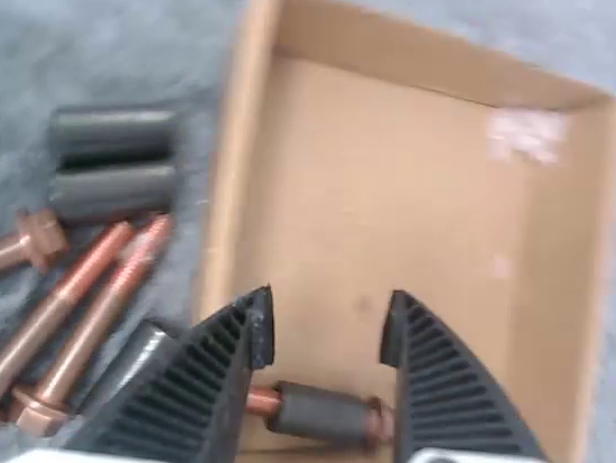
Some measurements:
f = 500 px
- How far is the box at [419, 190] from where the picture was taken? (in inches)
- ~8.7 inches.
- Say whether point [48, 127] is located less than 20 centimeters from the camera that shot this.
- Yes.
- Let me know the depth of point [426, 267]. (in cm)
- ~22.2 centimeters.
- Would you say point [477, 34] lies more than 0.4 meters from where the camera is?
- No.
